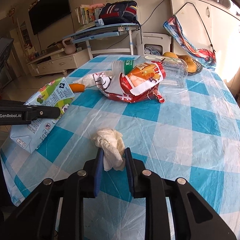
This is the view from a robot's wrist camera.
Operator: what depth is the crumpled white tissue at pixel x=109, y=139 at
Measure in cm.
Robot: 12.7 cm
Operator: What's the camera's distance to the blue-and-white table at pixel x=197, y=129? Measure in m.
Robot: 0.139 m
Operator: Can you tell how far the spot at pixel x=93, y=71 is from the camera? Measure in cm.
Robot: 31.6 cm
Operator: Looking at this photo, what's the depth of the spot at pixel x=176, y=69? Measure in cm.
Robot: 18.5 cm
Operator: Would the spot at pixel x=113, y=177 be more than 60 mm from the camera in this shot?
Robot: yes
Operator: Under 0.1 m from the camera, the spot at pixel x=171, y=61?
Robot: no
